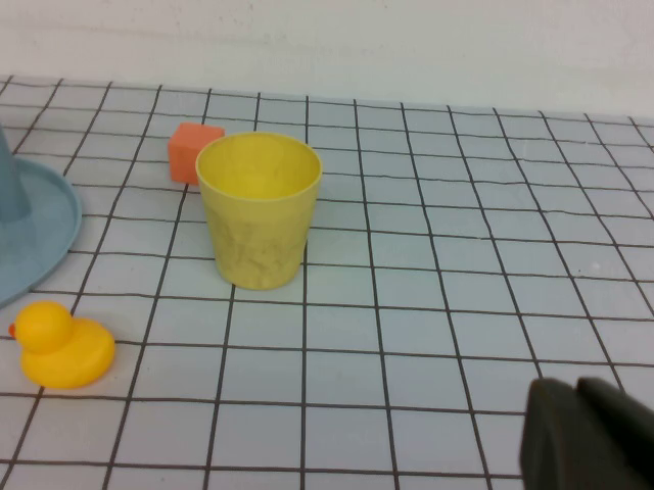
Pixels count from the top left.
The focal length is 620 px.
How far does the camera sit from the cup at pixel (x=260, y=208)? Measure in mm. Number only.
351
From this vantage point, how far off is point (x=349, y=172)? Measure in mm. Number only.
523
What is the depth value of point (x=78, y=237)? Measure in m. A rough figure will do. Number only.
0.43
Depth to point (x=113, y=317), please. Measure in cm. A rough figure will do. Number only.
38
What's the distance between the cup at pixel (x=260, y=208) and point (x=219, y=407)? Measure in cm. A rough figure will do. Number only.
11
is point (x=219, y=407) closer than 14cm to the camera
No.
